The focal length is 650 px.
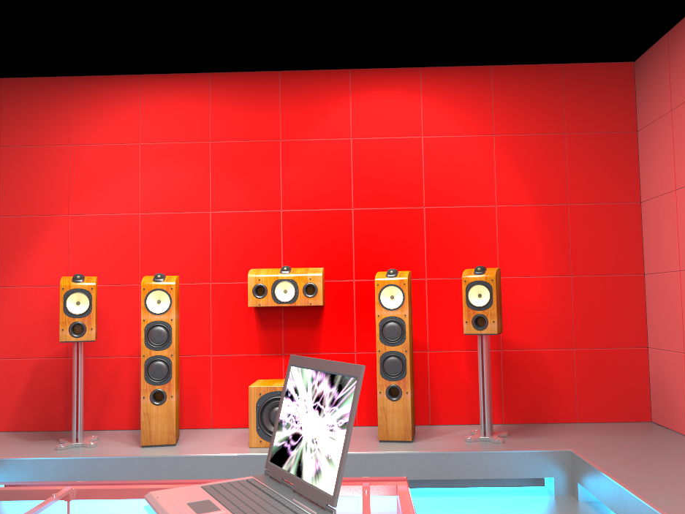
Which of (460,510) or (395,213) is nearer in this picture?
(460,510)

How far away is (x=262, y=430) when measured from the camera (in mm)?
3837

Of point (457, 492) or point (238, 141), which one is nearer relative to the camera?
point (457, 492)

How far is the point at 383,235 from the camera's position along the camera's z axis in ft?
14.8

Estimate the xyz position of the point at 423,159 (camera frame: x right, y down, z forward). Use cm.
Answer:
(57, -68, 454)

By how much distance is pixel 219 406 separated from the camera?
14.6 feet

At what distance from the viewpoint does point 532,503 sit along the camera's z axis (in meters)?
3.47

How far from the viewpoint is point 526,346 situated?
14.5ft

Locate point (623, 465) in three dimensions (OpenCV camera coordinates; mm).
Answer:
(1421, 1052, 3254)

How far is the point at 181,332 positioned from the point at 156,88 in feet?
5.72

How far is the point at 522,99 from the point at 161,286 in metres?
2.76

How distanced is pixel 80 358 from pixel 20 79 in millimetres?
2126

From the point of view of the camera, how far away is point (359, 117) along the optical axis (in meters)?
4.58

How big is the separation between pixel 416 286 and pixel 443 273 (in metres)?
0.21

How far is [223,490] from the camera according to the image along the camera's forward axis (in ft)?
4.42

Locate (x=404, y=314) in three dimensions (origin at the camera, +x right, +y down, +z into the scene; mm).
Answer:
(378, 346, 3934)

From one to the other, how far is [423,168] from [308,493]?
3.51 meters

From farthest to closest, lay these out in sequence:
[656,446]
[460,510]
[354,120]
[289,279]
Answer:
[354,120] → [289,279] → [656,446] → [460,510]

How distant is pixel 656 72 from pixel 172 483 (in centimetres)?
403

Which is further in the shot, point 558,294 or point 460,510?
point 558,294

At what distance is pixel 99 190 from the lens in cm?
460

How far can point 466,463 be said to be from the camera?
361 centimetres

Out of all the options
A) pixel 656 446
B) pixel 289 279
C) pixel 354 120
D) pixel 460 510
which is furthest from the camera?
pixel 354 120
